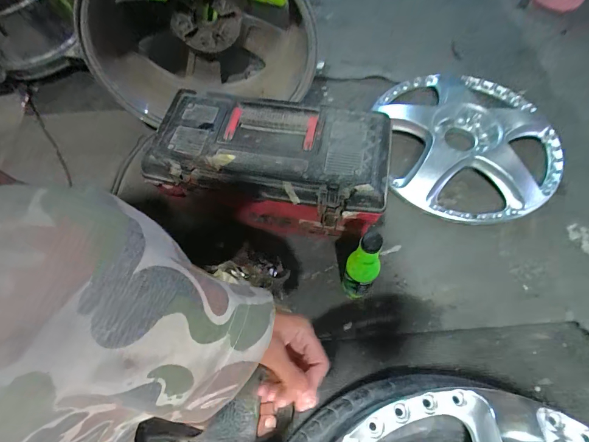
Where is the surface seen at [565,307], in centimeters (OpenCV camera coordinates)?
(50.1, 15.9, 62.4)

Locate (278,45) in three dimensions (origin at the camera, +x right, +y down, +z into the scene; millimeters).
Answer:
(-37, -415, 802)

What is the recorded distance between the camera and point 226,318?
6.00 inches

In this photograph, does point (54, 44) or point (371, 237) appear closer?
point (371, 237)

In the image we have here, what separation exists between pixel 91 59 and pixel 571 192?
102.7 cm

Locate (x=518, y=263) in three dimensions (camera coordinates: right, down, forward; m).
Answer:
(0.439, 0.084, 0.665)

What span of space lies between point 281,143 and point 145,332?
0.473 m

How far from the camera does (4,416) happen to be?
0.120 m

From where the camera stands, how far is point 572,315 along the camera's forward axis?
0.616 m

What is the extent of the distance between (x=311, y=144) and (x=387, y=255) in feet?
0.916

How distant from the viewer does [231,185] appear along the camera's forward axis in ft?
1.847

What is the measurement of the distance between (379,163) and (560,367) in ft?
1.539

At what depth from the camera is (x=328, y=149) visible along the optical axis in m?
0.556

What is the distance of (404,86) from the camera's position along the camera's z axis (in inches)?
35.09

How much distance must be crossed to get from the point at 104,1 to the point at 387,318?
0.825m

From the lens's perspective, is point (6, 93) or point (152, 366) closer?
point (152, 366)

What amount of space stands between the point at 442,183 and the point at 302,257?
0.337 meters

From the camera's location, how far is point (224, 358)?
0.499 ft

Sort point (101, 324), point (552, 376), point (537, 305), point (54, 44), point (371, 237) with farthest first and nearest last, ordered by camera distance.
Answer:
point (54, 44) > point (537, 305) > point (552, 376) > point (371, 237) > point (101, 324)

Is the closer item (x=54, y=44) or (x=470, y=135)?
(x=470, y=135)

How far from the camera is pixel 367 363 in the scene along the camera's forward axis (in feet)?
1.922

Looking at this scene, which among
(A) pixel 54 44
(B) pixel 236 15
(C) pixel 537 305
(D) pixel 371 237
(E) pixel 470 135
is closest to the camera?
(D) pixel 371 237

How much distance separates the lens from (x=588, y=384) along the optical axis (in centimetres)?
56.1
